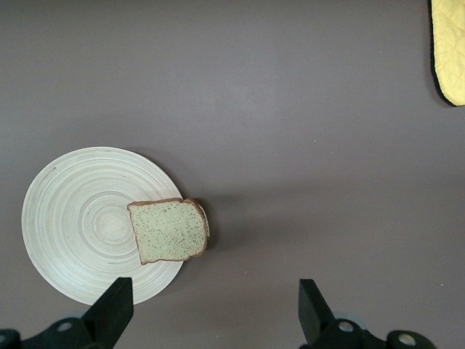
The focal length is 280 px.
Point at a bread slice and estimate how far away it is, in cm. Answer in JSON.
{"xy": [170, 227], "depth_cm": 48.6}
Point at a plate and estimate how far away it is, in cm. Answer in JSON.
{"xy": [78, 234], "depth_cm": 52.9}
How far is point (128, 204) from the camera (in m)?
0.521
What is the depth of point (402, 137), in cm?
50.7
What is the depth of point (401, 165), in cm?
51.3
